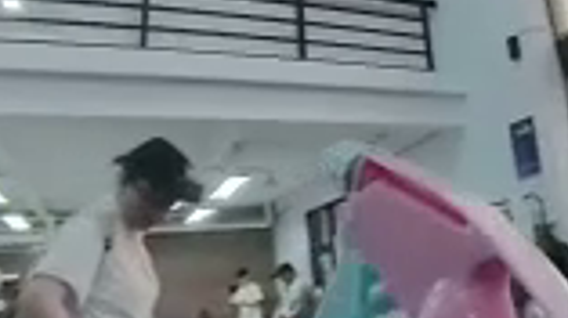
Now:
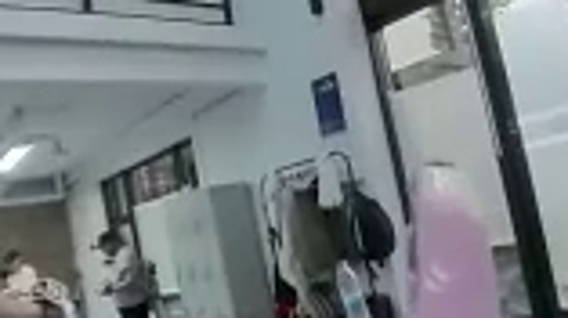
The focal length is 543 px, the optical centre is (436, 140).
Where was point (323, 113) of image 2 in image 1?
[520, 156]
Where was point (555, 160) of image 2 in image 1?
out of view
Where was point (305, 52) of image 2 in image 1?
[503, 96]
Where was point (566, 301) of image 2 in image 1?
out of view
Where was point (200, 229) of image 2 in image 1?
hidden
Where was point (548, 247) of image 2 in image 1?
out of view
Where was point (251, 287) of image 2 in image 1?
out of view
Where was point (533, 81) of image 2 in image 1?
out of view
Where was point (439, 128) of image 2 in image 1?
out of view
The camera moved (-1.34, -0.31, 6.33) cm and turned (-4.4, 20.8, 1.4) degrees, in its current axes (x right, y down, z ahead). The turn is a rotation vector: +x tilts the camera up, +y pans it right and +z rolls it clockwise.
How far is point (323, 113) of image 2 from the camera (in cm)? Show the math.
Same point in image 1: (520, 156)
Lens distortion: small
Corrected for the turn = (520, 156) rotated by (4.4, -20.8, -1.4) degrees = (320, 114)
Disparity in x = 320 − 323 = -3 px, too small to triangulate
Depth by eye ≈ 368.3 cm
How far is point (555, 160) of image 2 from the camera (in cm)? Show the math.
Same point in image 1: out of view, so can't triangulate
Depth by eye ≈ 346.0 cm
